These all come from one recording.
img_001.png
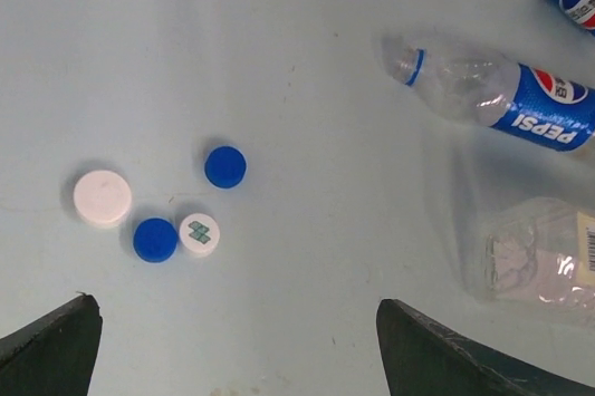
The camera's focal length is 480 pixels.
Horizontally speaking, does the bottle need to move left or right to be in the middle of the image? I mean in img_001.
left
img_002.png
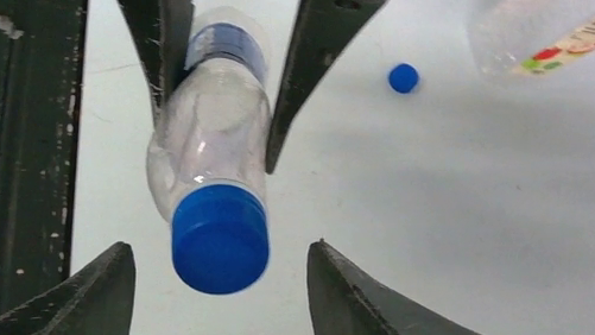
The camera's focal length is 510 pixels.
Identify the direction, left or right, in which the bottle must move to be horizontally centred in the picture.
right
